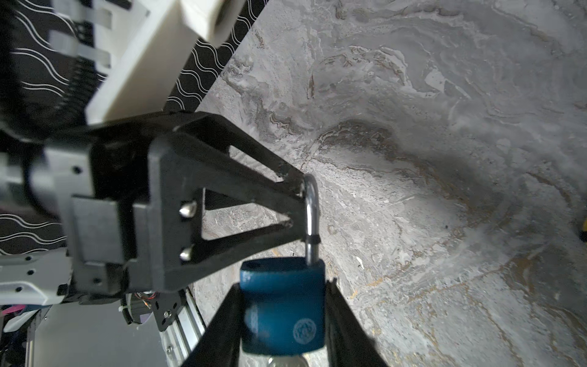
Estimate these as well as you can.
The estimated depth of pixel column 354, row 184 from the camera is 28.6 centimeters.
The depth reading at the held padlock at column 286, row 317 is 8.1 centimeters.
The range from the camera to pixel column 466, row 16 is 28.0 centimeters.
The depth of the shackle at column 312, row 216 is 9.0 centimeters.
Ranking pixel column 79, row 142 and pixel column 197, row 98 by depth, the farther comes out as pixel column 197, row 98.
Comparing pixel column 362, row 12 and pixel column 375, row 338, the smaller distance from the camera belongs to pixel column 375, row 338.
